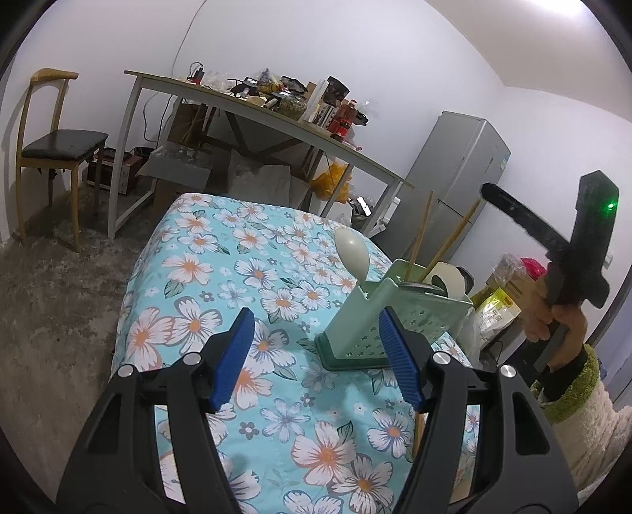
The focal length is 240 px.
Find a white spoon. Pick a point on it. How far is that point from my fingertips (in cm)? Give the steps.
Where the fingertips would meet: at (317, 315), depth: about 13.1 cm
White spoon: at (352, 249), depth: about 25.2 cm
Forward = object depth - fingertip depth = 25.2 - 13.1 = 12.1 cm
Right of the fingertips: about 3.6 cm
Down from the fingertips: about -3.7 cm
Distance = sqrt(forward^2 + right^2 + down^2) = sqrt(12.1^2 + 3.6^2 + (-3.7)^2) = 13.2 cm
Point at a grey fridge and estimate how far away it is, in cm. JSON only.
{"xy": [454, 178], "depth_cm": 175.6}
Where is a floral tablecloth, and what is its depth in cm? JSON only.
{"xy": [221, 277], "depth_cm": 31.1}
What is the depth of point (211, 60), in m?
1.410
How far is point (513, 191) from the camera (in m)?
1.761
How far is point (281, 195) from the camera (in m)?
1.421
